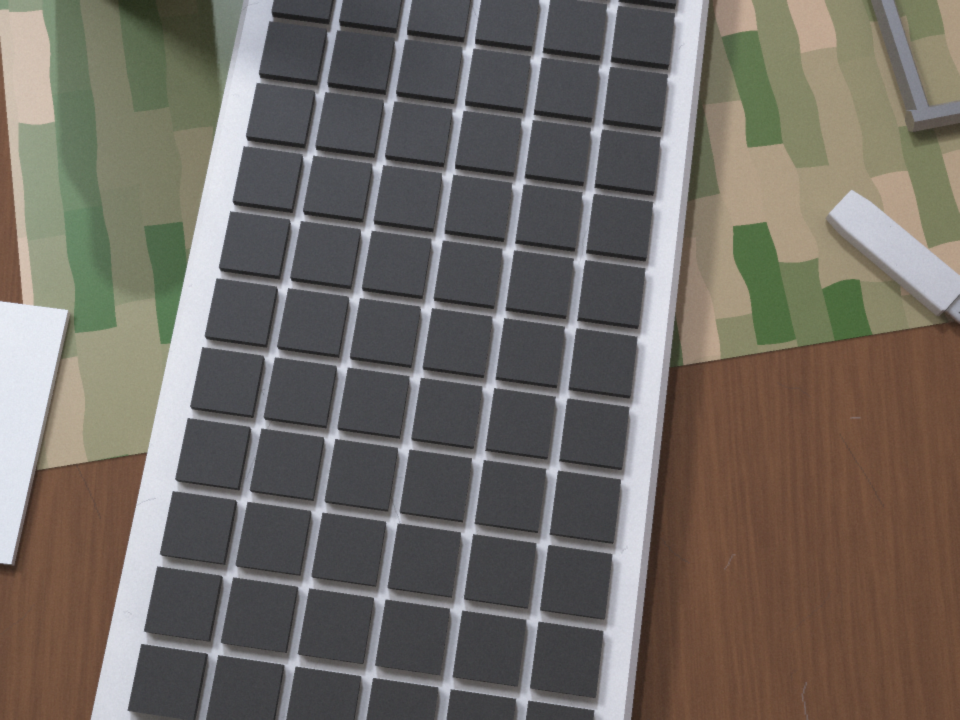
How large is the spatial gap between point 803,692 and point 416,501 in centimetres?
11.0

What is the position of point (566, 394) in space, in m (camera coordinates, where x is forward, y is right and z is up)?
(0.361, 0.022, -0.009)

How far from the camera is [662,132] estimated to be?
1.253 feet

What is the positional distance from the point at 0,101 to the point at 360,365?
0.440ft

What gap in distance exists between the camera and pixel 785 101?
0.400 metres

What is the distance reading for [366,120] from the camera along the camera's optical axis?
37.9cm

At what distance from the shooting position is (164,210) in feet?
1.276

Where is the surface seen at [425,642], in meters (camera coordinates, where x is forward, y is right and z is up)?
(0.341, -0.013, -0.069)

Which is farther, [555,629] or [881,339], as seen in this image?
[881,339]

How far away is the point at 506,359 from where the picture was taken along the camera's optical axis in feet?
1.183

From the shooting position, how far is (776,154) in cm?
39.6

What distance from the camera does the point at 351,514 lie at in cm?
35.2

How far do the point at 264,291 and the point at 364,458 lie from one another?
5.2 centimetres

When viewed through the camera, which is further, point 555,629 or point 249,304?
point 249,304

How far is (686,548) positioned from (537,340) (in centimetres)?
6.7

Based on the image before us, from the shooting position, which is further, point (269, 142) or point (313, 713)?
point (269, 142)

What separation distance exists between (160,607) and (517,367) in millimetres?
107

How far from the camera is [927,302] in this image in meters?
0.380

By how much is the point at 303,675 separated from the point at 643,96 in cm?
17.7

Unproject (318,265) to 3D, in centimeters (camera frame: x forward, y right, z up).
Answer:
(36.7, -4.2, 2.5)

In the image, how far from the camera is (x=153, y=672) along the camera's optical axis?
0.338 meters
